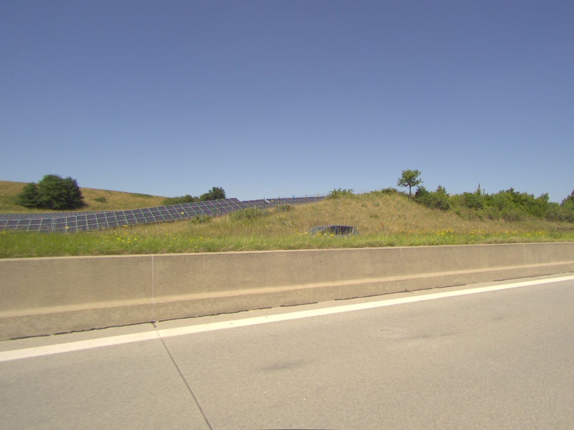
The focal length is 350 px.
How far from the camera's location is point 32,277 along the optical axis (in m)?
4.54

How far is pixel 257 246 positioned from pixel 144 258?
6.28ft

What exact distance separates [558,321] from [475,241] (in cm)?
406

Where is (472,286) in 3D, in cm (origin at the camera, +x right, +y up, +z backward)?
(417, -155, -780)

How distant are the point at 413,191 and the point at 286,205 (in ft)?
85.6

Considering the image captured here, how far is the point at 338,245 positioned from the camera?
7.09m

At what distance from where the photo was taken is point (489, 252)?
9261 millimetres

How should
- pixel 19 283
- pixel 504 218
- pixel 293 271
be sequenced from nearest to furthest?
pixel 19 283 → pixel 293 271 → pixel 504 218

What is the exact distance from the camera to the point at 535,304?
20.3ft

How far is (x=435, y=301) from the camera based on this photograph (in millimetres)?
6296

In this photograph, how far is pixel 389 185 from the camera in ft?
188

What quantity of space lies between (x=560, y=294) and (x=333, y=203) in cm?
3800

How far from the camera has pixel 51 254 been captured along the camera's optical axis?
478 centimetres

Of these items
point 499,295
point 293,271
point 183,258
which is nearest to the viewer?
point 183,258

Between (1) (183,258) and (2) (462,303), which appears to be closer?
(1) (183,258)

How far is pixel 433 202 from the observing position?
56.2 m

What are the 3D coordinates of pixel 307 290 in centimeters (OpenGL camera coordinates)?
(38, -131, -635)

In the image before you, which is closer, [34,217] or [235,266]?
[235,266]

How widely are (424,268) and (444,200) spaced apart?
51709 mm

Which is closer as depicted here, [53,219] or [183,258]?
[183,258]

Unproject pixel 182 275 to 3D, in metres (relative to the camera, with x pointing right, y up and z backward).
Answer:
(-1.59, -0.88, -5.43)

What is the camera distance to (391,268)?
750cm

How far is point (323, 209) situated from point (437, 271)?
34.2m
